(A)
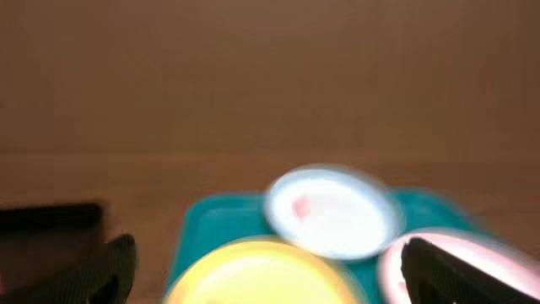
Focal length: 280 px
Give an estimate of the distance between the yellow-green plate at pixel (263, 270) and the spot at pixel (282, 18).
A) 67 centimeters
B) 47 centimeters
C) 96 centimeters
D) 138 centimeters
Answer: B
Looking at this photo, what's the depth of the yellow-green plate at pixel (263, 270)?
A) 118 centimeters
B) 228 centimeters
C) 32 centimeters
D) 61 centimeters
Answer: C
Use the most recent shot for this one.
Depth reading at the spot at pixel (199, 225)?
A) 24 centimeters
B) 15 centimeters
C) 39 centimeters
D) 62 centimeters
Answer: C
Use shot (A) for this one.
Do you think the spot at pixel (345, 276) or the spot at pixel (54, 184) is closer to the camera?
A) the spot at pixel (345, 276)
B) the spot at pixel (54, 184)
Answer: A
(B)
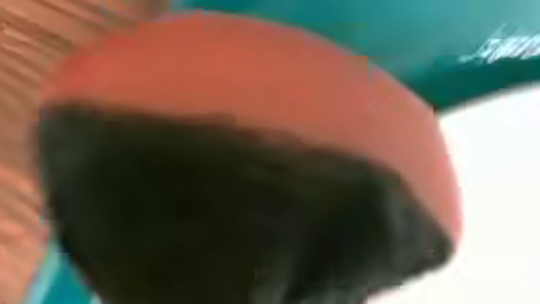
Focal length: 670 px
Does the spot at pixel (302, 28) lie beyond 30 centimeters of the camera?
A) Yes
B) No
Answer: B
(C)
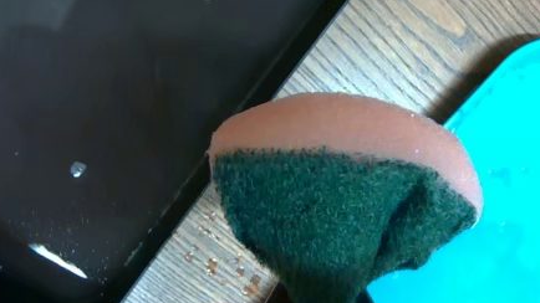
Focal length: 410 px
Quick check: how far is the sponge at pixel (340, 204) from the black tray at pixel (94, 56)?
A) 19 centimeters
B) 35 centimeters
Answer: A
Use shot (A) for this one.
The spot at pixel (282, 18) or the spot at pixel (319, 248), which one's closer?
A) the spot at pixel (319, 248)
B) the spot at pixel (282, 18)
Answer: A
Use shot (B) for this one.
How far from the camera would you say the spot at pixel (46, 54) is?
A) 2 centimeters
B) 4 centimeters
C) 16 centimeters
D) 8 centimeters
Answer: C
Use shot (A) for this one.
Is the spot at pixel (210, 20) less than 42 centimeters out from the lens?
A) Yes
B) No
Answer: B
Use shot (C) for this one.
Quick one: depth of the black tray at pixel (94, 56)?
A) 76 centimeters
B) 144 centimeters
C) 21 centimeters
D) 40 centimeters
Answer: C
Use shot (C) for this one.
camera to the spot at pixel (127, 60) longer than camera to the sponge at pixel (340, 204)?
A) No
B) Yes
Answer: B
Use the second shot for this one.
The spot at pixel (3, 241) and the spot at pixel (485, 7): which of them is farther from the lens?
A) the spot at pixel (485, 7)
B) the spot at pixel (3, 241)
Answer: B
